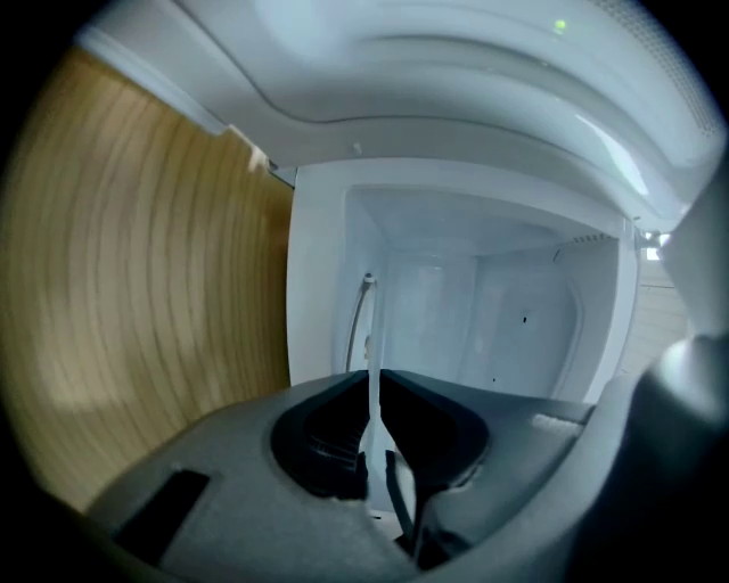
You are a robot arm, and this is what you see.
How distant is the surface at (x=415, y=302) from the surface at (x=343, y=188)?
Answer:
Estimated: 17.3 centimeters.
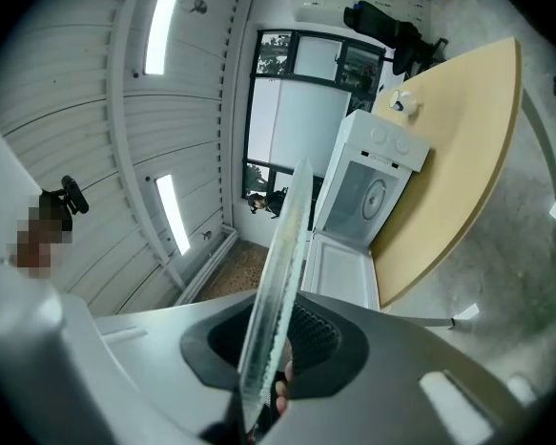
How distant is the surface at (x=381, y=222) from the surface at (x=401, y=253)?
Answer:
Estimated: 14.1 centimeters.
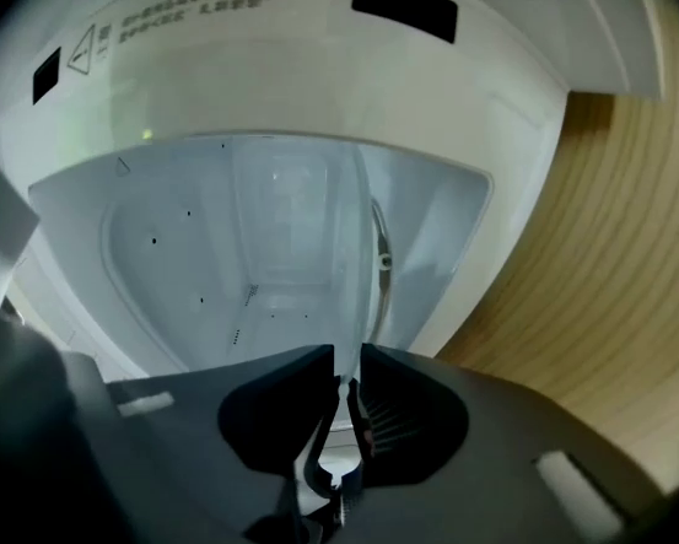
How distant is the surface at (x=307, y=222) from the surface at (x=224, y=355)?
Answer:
Estimated: 22.4 centimeters.
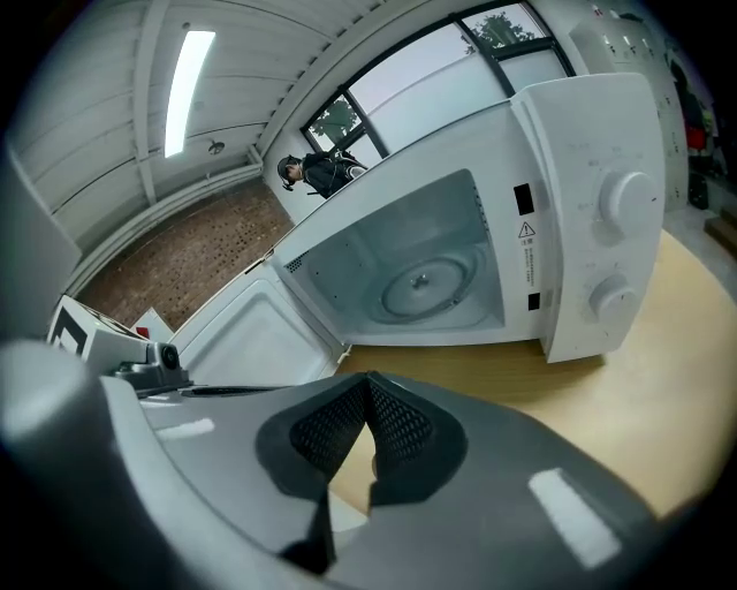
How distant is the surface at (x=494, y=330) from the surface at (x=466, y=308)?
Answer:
Estimated: 5.4 centimeters.
